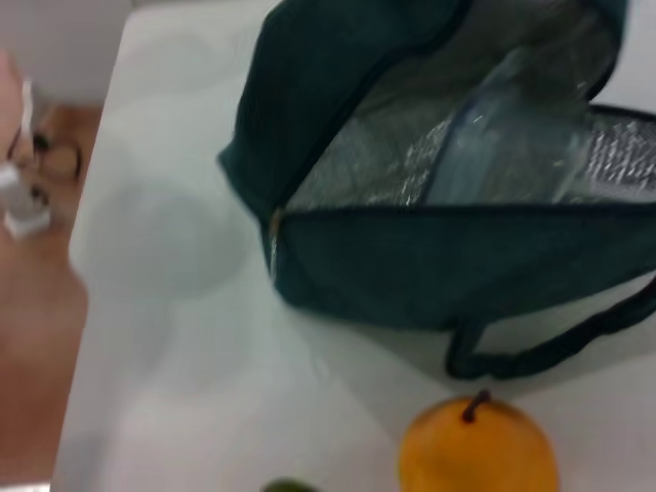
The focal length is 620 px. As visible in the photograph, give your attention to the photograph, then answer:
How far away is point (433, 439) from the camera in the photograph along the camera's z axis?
29.8 centimetres

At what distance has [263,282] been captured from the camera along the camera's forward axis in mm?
422

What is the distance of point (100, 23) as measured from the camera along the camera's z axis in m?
1.421

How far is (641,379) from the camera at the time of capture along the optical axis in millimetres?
372

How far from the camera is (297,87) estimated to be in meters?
0.279

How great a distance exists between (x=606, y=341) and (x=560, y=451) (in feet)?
0.276

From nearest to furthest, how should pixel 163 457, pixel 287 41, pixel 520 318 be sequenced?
pixel 287 41 → pixel 163 457 → pixel 520 318

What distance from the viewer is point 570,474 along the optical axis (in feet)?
1.097

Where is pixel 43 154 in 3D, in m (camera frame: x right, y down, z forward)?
(-0.760, -0.245, 1.633)

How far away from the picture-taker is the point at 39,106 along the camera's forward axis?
158.9 centimetres

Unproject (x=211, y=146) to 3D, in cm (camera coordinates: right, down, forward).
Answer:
(-11.1, -9.2, 55.7)

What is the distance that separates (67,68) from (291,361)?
139.3cm

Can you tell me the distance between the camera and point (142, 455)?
1.119ft

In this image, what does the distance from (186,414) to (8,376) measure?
1211 millimetres

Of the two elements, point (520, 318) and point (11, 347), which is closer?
point (520, 318)

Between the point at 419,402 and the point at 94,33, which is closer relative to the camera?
the point at 419,402

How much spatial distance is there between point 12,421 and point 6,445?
0.168 feet
